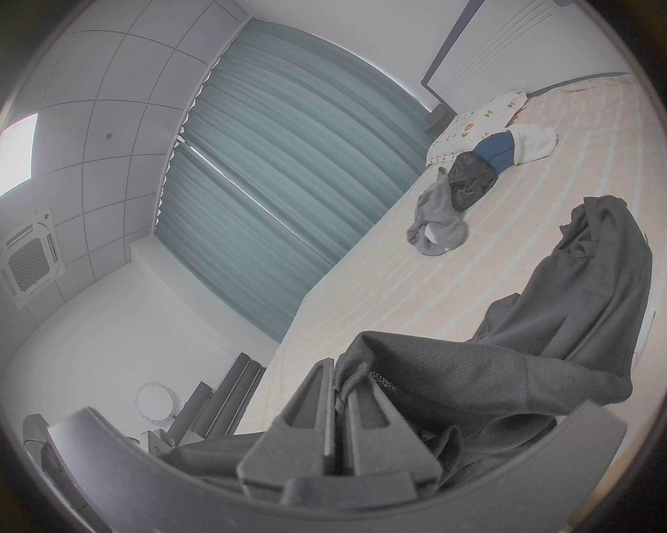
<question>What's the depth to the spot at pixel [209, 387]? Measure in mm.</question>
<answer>The depth is 1582 mm.</answer>
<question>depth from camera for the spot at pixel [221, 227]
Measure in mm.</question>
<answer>1921 mm, roughly.</answer>
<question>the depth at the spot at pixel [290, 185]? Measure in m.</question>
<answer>I'd estimate 1.606 m.</answer>
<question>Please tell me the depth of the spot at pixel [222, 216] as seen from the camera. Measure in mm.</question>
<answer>Close to 1850 mm.</answer>
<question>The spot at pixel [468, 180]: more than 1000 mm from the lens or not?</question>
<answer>no</answer>
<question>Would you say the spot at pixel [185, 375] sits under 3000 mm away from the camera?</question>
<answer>yes</answer>
